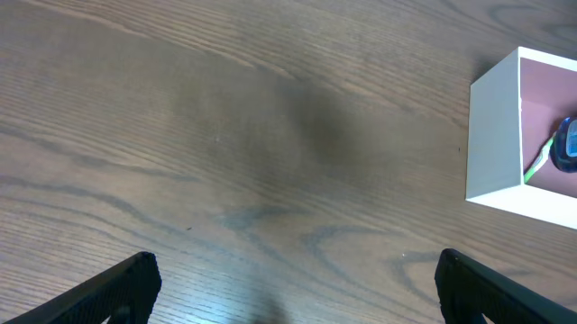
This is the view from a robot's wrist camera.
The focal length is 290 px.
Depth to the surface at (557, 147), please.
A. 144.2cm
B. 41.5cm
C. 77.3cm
B
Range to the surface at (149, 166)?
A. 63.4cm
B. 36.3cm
B
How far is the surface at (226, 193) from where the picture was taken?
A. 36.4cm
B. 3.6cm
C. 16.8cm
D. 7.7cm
A
